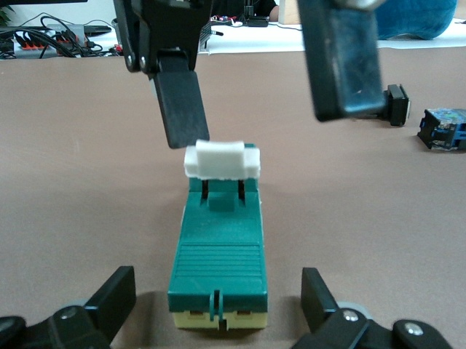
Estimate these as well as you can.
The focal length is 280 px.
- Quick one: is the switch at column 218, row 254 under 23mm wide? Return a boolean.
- false
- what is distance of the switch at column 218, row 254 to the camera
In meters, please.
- ~0.134m
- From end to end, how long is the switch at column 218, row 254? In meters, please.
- ~0.091m
